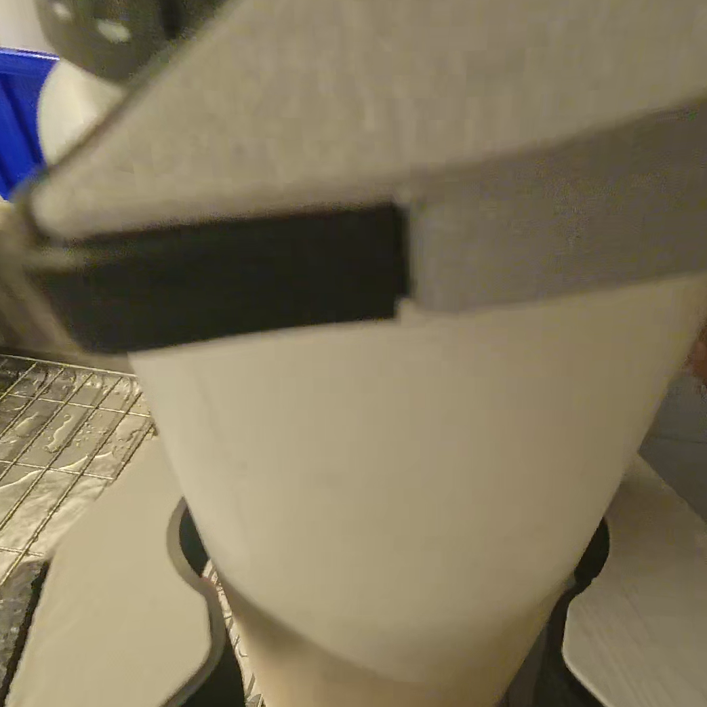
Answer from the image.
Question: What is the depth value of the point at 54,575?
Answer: 82 mm

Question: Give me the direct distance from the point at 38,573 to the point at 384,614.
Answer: 54 mm

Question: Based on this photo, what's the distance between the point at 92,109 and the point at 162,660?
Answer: 61 mm

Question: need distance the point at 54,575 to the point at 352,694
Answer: 53 mm

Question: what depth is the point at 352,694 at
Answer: 88 mm

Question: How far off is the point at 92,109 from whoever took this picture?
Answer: 55 mm

